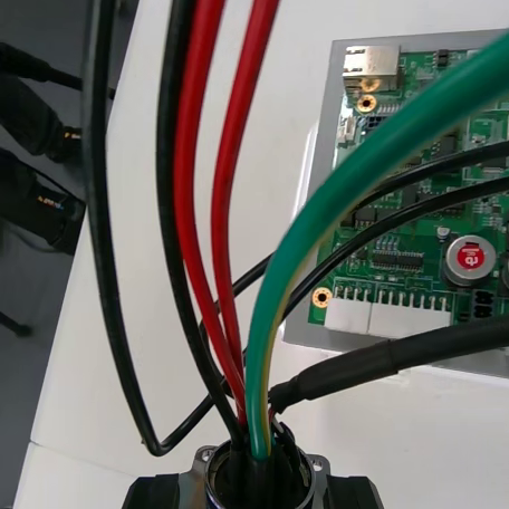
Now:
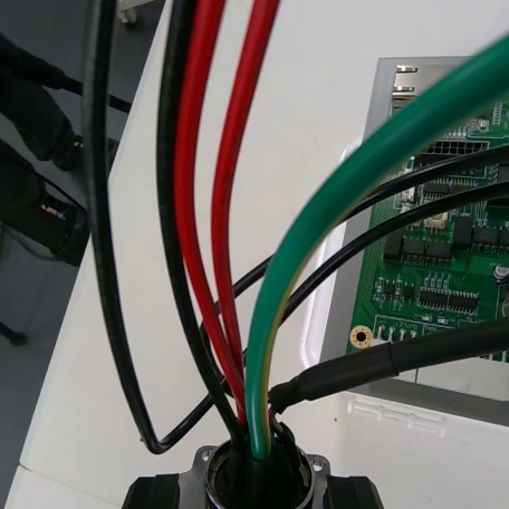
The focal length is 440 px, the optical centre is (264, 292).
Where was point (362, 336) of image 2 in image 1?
[322, 297]
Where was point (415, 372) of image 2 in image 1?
[367, 322]
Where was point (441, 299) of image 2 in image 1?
[391, 260]
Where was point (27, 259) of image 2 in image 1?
[25, 253]
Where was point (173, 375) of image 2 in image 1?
[167, 350]
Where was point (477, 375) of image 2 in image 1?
[420, 324]
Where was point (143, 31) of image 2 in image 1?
[125, 17]
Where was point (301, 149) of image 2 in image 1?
[277, 129]
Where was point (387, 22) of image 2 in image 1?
[355, 0]
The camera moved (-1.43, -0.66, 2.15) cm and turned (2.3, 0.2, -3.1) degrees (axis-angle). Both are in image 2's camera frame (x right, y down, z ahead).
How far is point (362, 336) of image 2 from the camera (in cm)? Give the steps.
Match in image 1: (322, 297)
Lens distortion: small
With the camera's turn undone = (322, 297) rotated by (-2.3, -0.2, 3.1) degrees = (320, 318)
Disparity in x = 320 - 362 = -42 px
Pixels from centre = 320 - 264 = 56 px
Depth = (focal length · move right - pixels from centre · move ahead) / disparity = (440 · (-1.43) - 56 · 2.15) / (-42) = (-629.2 - 120.4) / (-42) = -749.6 / (-42) = 17.8 cm
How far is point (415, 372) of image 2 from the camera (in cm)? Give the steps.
Match in image 1: (367, 322)
Lens distortion: small
With the camera's turn undone = (367, 322) rotated by (-2.3, -0.2, 3.1) degrees = (364, 345)
Disparity in x = 364 - 415 = -51 px
Pixels from centre = 364 - 264 = 100 px
Depth = (focal length · move right - pixels from centre · move ahead) / disparity = (440 · (-1.43) - 100 · 2.15) / (-51) = (-629.2 - 215) / (-51) = -844.2 / (-51) = 16.6 cm
